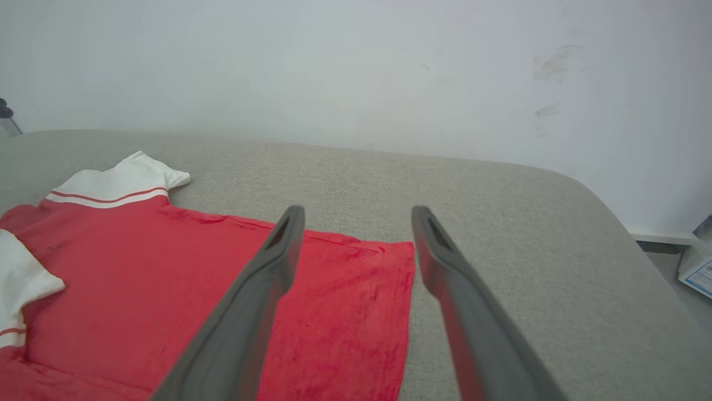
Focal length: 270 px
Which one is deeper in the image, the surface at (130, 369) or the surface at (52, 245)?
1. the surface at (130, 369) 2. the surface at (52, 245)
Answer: 2
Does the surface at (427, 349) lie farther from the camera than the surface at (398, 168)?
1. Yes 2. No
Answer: 2
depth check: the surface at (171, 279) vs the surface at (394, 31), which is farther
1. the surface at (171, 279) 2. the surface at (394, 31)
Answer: 2
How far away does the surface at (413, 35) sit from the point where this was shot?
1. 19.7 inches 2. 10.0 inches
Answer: 1
